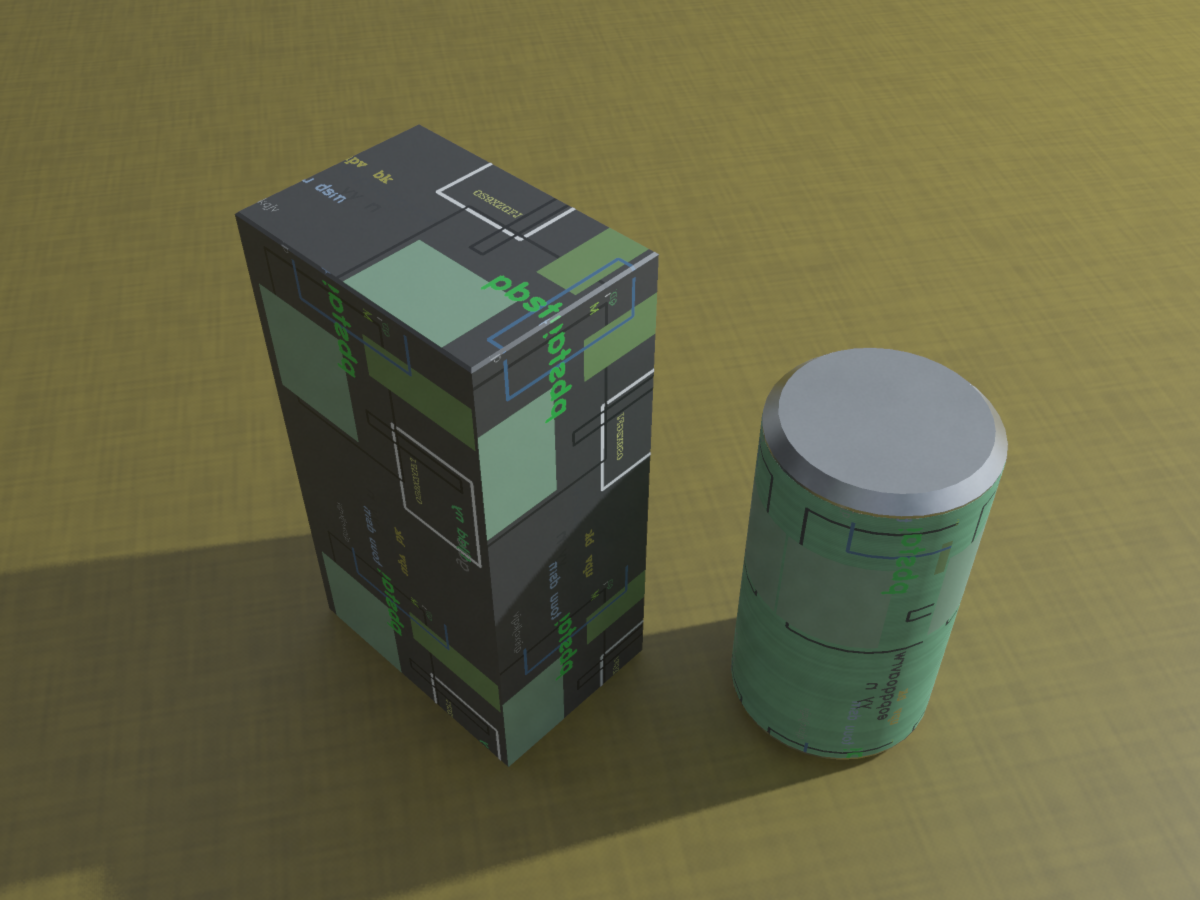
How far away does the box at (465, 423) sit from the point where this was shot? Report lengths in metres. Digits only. 0.296
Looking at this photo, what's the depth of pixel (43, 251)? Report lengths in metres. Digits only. 0.600
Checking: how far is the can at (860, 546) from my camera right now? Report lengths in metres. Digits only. 0.326
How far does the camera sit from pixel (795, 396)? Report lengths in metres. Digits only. 0.343
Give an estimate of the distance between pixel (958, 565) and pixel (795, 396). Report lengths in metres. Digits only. 0.064
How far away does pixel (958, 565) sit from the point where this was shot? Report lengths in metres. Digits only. 0.341
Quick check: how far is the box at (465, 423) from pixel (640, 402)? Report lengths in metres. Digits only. 0.065
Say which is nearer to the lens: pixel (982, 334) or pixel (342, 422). pixel (342, 422)
